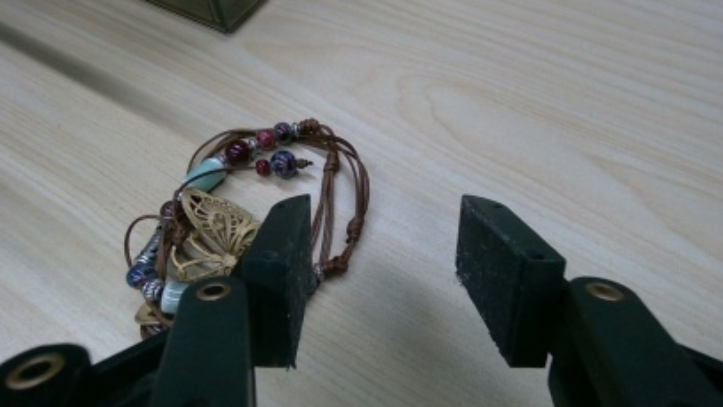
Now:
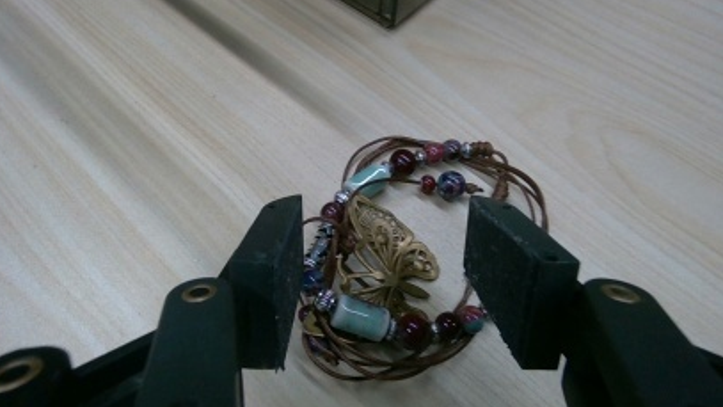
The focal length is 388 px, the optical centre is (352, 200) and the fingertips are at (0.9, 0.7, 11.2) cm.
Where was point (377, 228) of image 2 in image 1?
[214, 216]
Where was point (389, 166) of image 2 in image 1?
[223, 157]
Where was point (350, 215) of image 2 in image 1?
[185, 209]
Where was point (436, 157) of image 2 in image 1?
[266, 141]
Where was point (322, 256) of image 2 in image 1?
[155, 251]
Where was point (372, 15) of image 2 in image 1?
[208, 23]
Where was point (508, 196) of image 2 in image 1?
[340, 163]
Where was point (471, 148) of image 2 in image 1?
[299, 127]
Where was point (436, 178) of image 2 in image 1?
[268, 160]
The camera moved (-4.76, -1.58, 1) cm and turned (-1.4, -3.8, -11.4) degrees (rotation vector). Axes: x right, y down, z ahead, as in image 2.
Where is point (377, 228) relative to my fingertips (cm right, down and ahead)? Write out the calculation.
In image 1: (214, 216)
Lens distortion: small
Without the rotation = (214, 216) rotated by (1.4, 3.8, 11.4) degrees = (243, 182)
Disparity in x = 243 - 377 = -134 px
Pixels from centre = 243 - 352 = -109 px
Depth = (focal length × move right - pixels from centre × move ahead) / disparity = (388 × (-4.76) - (-109) × 1) / (-134) = (-1846.88 - (-109)) / (-134) = -1737.88 / (-134) = 13.0 cm
Right of the camera = (x - centre x) × depth / focal length = (377 - 352) × 13.0 / 388 = 0.8 cm
Down from the camera = (y - centre y) × depth / focal length = (228 - 200) × 13.0 / 388 = 0.9 cm
Offset = (right, down, depth) - fingertips = (0.8, 0.9, 13.0) - (0.9, 0.7, 11.2) = (-0.1, 0.2, 1.8) cm
Between the fingers? no
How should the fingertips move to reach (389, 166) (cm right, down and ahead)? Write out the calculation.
In image 1: (223, 157)
Lens distortion: small
Without the rotation = (223, 157) rotated by (1.4, 3.8, 11.4) degrees = (262, 127)
Disparity in x = 262 - 389 = -127 px
Pixels from centre = 262 - 352 = -90 px
Depth = (focal length × move right - pixels from centre × move ahead) / disparity = (388 × (-4.76) - (-90) × 1) / (-127) = (-1846.88 - (-90)) / (-127) = -1756.88 / (-127) = 13.8 cm
Right of the camera = (x - centre x) × depth / focal length = (389 - 352) × 13.8 / 388 = 1.3 cm
Down from the camera = (y - centre y) × depth / focal length = (166 - 200) × 13.8 / 388 = -1.2 cm
Offset = (right, down, depth) - fingertips = (1.3, -1.2, 13.8) - (0.9, 0.7, 11.2) = (0.4, -1.9, 2.6) cm
Between the fingers? no
